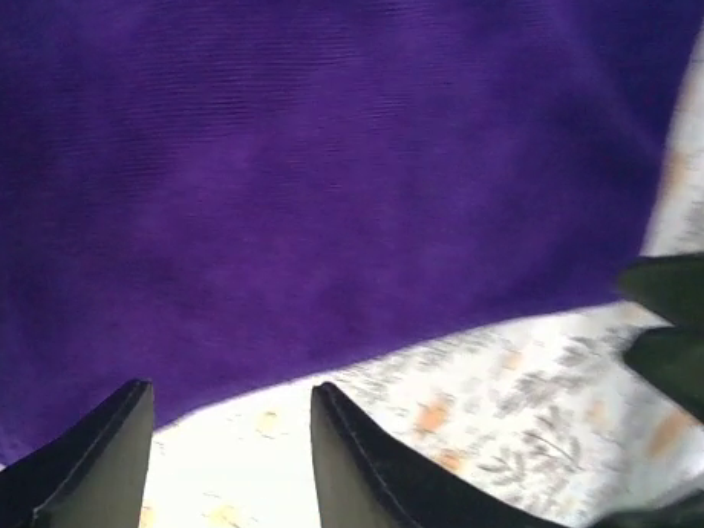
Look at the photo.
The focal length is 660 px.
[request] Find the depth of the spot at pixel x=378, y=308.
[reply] The camera is 23.6 centimetres from the spot at pixel x=378, y=308.
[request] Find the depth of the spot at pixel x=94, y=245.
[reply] The camera is 16.3 centimetres from the spot at pixel x=94, y=245.
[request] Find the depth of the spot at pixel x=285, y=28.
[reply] The camera is 17.6 centimetres from the spot at pixel x=285, y=28.
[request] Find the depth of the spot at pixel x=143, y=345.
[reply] The camera is 18.2 centimetres from the spot at pixel x=143, y=345.
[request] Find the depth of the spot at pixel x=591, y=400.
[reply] The camera is 39.1 centimetres from the spot at pixel x=591, y=400.
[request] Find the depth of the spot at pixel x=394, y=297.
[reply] The camera is 23.9 centimetres from the spot at pixel x=394, y=297.
